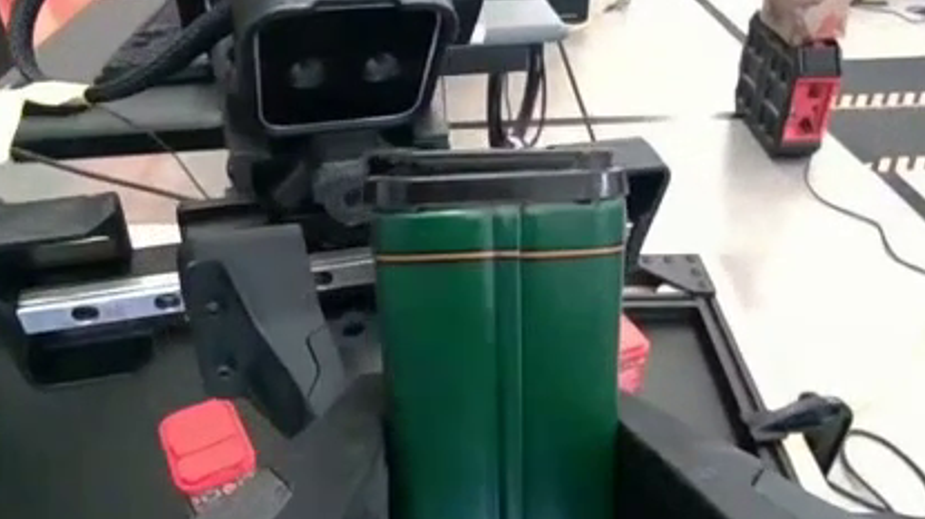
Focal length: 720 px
**Question:** How far ahead along the tool axis is the red lid seen at [206, 444] from the TCP?
**Answer:** 11.2 inches

**Question:** Shift needed to aim at the red lid seen at [206, 444], excluding any forward motion?
**Answer:** left: 5.7 inches and down: 7.7 inches

